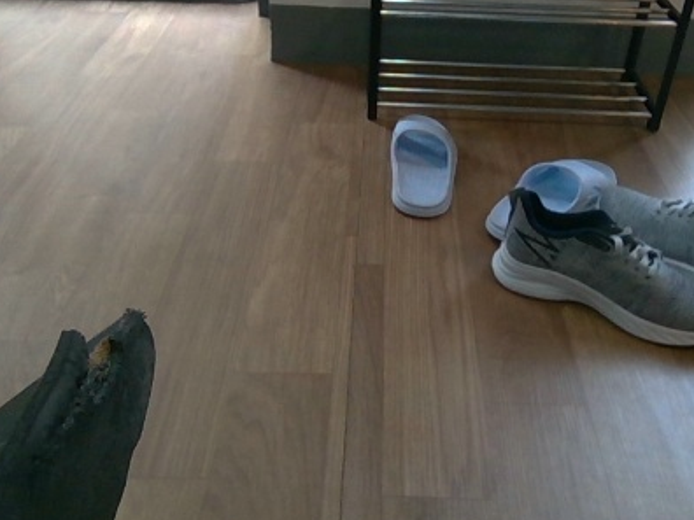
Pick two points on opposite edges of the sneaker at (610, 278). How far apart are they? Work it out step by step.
Real size ~ 9.8 cm
Edge pixels: (599, 311), (628, 231)
Size in the image = sqrt((628 - 599)**2 + (311 - 231)**2) = 85 px
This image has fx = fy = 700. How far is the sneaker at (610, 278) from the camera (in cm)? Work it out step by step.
Depth = focal length * real size / size in the image = 700 * 9.8 / 85 = 80.7 cm
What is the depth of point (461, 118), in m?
1.202
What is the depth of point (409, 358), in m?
0.754
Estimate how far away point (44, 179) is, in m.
1.045
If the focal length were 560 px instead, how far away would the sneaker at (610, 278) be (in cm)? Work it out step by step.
Depth = focal length * real size / size in the image = 560 * 9.8 / 85 = 64.6 cm
